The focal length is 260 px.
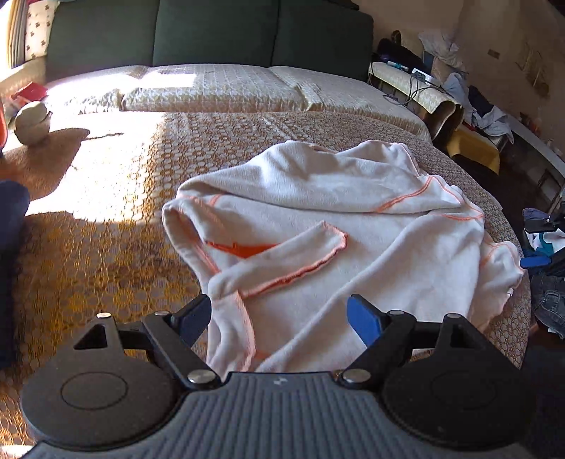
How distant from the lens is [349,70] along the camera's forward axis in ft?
4.397

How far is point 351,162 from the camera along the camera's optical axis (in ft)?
1.285

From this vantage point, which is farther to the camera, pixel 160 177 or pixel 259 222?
pixel 160 177

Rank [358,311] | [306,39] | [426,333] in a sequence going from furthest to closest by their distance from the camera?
1. [306,39]
2. [358,311]
3. [426,333]

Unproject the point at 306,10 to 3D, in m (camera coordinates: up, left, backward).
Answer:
(1.242, -0.148, -1.058)

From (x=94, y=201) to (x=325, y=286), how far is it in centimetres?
29.2

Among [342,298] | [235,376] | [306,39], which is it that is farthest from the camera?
[306,39]

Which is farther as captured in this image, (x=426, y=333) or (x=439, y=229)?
(x=439, y=229)

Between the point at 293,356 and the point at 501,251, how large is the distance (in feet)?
1.302

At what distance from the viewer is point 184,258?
0.787 ft

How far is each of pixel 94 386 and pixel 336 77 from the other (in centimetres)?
158.1

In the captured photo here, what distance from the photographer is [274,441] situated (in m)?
0.039

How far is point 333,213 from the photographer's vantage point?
324 mm

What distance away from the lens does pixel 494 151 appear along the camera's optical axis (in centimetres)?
133.1

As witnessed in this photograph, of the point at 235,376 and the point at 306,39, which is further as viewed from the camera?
the point at 306,39

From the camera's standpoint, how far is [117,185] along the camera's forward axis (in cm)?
29.8

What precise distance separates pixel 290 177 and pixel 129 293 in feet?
0.758

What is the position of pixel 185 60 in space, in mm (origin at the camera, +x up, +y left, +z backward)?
(880, 471, -1053)

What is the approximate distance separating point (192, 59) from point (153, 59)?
0.204 metres

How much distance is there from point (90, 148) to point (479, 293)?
2.067 feet

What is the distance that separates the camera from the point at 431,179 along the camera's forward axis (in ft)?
1.445

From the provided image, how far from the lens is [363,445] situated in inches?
1.44

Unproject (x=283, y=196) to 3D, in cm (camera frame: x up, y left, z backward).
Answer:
(4.7, -0.4, -31.5)
